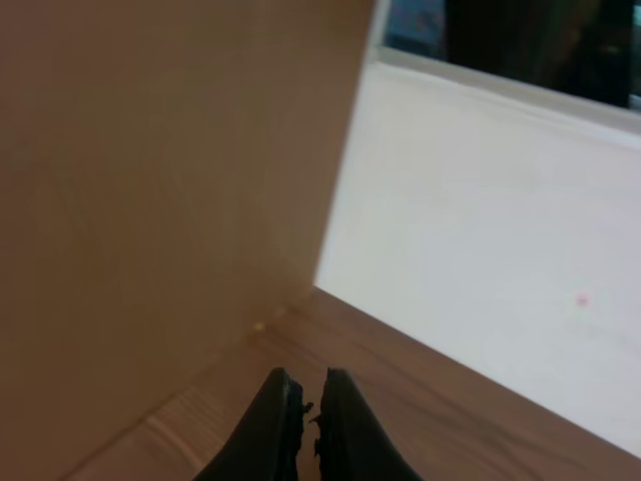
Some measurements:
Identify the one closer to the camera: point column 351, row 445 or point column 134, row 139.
Point column 351, row 445
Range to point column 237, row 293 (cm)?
About 51.2 centimeters
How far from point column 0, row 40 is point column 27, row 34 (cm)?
About 1.4 centimeters
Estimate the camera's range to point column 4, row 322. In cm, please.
About 27.5 centimeters
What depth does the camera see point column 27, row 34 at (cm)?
About 21.9 centimeters
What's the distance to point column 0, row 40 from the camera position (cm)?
About 21.0 centimeters
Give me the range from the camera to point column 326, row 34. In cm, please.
About 45.0 centimeters
